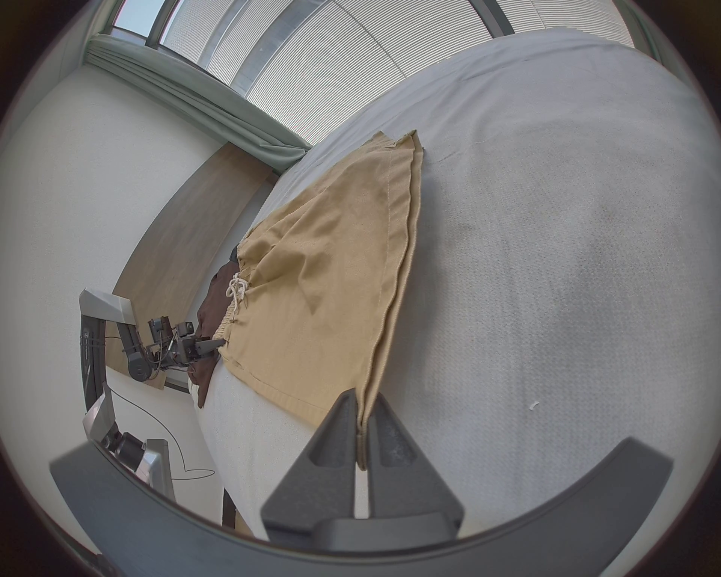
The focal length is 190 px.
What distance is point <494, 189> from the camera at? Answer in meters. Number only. 0.115
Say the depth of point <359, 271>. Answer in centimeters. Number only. 14.7
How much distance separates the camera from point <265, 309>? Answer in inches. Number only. 10.3
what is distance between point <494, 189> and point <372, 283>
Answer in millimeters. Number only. 115
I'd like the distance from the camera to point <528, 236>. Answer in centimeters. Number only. 8.9
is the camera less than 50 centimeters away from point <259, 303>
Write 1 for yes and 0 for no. 1
